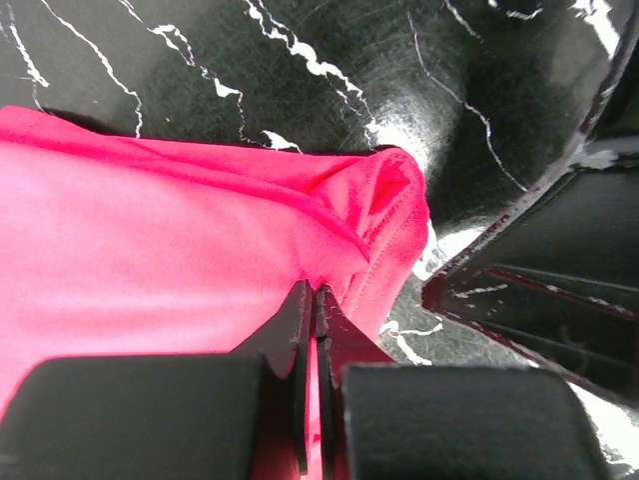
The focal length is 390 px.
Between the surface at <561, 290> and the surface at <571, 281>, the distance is 0.4 cm.
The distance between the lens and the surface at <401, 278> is 19.3 cm.
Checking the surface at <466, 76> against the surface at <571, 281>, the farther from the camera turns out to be the surface at <466, 76>.
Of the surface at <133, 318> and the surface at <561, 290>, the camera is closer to the surface at <561, 290>.
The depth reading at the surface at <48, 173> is 17.3 cm.
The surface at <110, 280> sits 18.6 cm from the camera.
